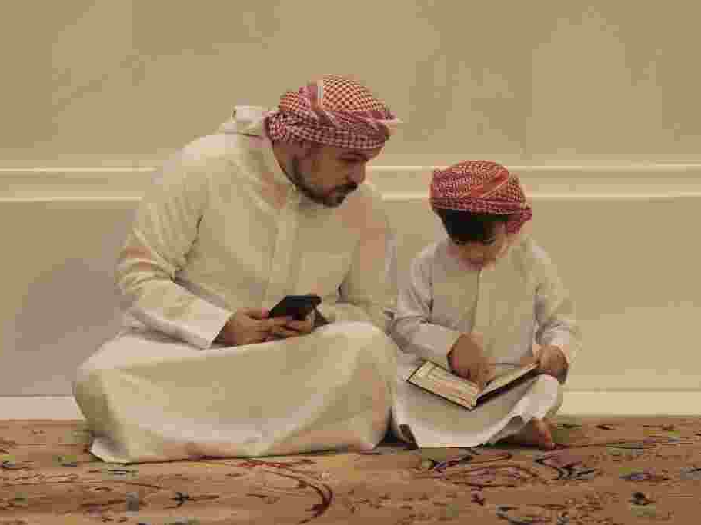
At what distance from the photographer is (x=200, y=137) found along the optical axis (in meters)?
9.67

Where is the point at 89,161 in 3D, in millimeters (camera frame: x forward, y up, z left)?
(9805, 404, 1038)

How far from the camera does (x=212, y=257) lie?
8.35 meters

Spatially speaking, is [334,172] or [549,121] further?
[549,121]

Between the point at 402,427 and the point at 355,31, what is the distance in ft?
7.46

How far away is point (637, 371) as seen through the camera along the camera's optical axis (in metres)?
9.71

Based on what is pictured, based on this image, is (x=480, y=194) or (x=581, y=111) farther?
(x=581, y=111)

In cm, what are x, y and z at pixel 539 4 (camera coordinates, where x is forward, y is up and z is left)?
(985, 103, -76)

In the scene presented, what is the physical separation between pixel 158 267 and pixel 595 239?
2141mm

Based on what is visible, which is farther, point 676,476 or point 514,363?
point 514,363

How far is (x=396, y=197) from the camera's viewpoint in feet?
31.5

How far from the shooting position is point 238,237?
8325mm

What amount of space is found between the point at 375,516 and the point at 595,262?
3363mm

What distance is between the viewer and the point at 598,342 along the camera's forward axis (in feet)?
31.8

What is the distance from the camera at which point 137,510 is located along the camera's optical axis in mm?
6525

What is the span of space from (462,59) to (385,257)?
5.02 feet

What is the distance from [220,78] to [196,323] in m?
2.02

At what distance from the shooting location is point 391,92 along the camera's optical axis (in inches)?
388

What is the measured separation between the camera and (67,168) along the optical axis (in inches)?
384

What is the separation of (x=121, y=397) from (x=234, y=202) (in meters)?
0.88

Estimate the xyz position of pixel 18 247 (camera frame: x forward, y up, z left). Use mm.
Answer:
(9553, 60, 1286)
